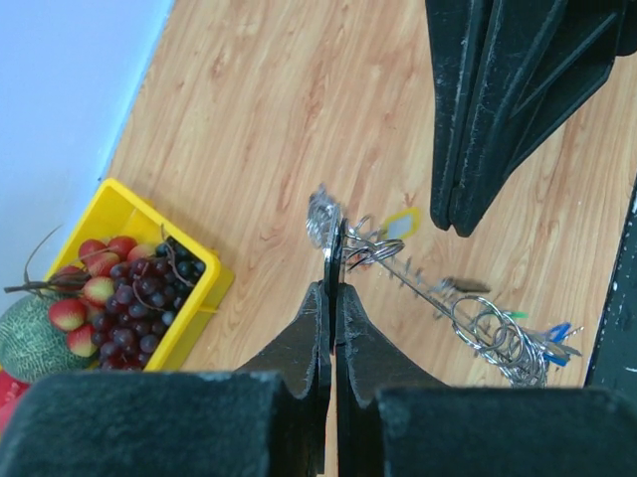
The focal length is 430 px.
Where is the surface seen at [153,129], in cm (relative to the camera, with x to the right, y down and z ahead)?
(-25.5, -16.9, 67.9)

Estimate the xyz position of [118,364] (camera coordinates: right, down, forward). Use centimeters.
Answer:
(-22.0, 13.9, 48.1)

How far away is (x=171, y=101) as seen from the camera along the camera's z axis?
0.68 meters

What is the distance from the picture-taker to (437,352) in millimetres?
420

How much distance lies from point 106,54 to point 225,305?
0.46 metres

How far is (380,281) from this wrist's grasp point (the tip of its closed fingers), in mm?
321

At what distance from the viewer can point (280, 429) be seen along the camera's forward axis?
3.8cm

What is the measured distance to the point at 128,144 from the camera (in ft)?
2.29

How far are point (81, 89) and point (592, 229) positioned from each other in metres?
0.71

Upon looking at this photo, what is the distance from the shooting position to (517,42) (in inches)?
4.30

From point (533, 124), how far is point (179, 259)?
0.46 m

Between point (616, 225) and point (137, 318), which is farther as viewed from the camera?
point (137, 318)

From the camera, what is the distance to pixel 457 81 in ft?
0.40

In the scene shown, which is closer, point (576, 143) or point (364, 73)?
point (576, 143)

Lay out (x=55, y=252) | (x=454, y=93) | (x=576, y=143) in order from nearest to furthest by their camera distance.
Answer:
(x=454, y=93) → (x=576, y=143) → (x=55, y=252)

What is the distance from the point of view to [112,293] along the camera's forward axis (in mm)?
518

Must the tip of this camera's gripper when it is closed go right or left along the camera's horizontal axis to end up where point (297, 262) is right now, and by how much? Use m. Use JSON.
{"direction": "left", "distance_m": 0.030}

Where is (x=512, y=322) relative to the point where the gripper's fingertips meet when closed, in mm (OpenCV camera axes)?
(173, 59, 238)

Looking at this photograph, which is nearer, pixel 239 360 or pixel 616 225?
pixel 616 225

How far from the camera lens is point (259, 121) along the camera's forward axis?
1.939 feet

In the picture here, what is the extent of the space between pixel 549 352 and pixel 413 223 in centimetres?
18.1

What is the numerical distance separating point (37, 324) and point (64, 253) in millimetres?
117

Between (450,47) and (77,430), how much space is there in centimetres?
12.4

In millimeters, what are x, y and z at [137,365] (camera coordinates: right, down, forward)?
(-202, 142, 488)

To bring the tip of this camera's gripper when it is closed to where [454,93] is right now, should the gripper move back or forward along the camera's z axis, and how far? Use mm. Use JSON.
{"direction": "back", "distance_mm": 26}

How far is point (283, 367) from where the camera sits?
80 millimetres

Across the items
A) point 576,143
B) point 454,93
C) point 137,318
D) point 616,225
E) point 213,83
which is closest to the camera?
point 454,93
